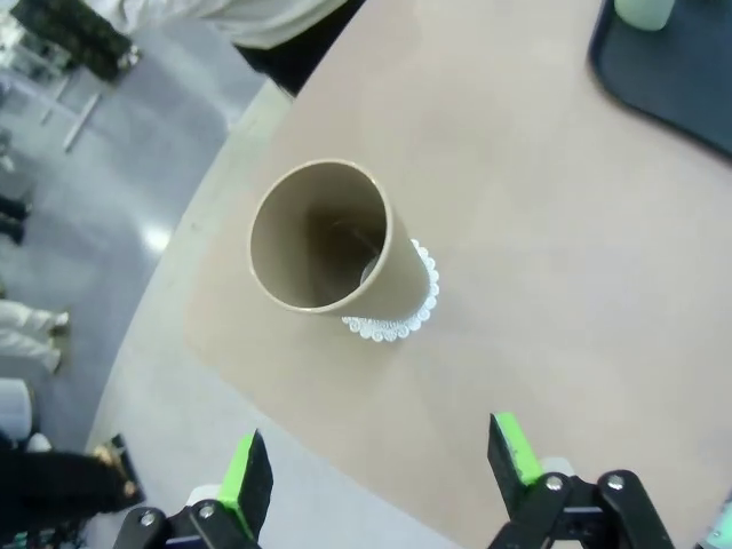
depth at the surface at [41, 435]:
1.79 metres
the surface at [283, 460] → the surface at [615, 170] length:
1.29 metres
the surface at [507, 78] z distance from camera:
0.37 metres
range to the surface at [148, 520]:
0.08 metres
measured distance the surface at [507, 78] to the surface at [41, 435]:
2.74 metres
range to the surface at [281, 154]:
0.44 metres
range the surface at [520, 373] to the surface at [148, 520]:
0.30 metres
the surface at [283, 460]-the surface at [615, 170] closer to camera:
the surface at [615, 170]
